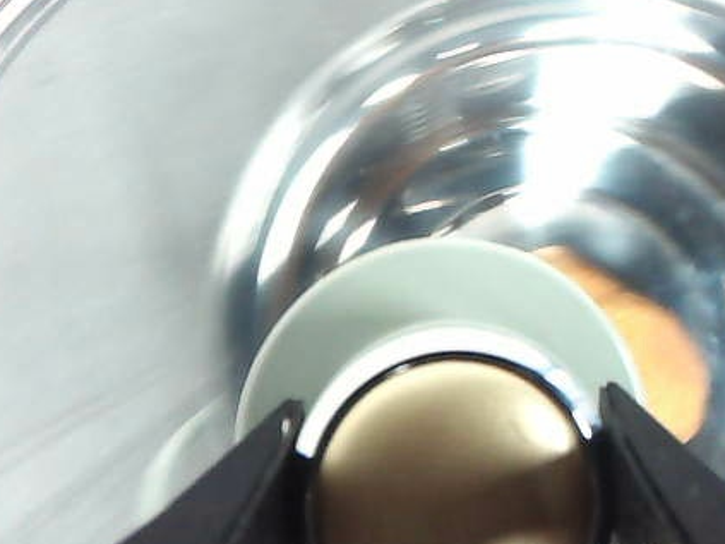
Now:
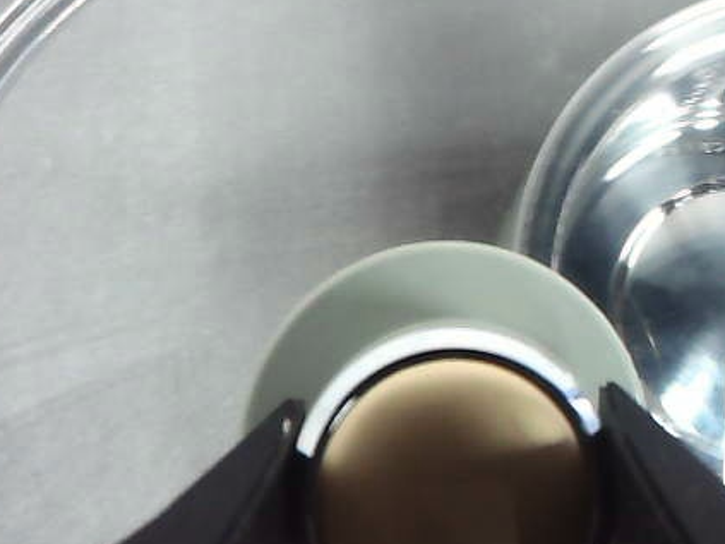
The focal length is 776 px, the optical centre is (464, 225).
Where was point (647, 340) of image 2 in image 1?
hidden
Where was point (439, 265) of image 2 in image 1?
moved
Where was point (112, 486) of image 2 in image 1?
out of view
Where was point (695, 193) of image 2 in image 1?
[457, 221]
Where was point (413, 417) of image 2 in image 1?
moved
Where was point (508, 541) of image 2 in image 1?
on the gripper
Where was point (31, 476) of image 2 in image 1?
out of view
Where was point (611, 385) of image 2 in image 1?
on the gripper
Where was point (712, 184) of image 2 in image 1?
[472, 208]
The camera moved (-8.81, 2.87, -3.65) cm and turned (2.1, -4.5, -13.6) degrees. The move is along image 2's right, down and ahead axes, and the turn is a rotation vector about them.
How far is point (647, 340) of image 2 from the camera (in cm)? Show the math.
Same point in image 1: hidden, so can't triangulate
Estimated depth ≈ 37.1 cm
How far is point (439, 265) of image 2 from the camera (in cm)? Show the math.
Same point in image 1: it moved, so can't triangulate
Estimated depth ≈ 11.1 cm
